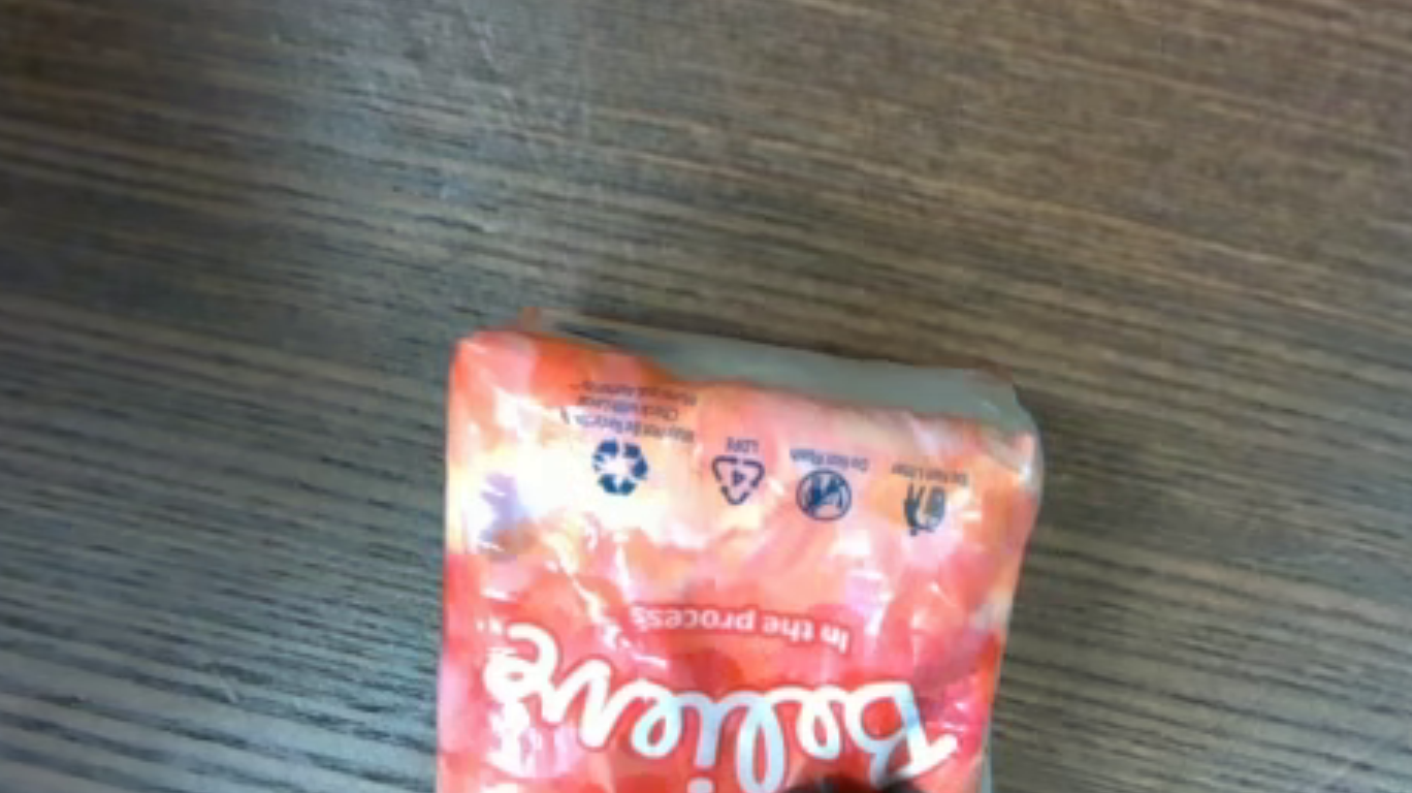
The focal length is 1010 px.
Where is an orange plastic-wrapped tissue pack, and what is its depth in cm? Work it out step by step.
Location: (744, 509)
Endpoints: (439, 668), (996, 689)
Size in the image = sqrt((996 - 439)**2 + (689 - 668)**2) = 557 px
True size ~ 5.3 cm
Distance from the camera = focal length * true size / size in the image = 1010 * 5.3 / 557 = 9.6 cm
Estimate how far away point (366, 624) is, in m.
0.12
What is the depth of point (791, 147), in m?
0.10
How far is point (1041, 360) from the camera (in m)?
0.11
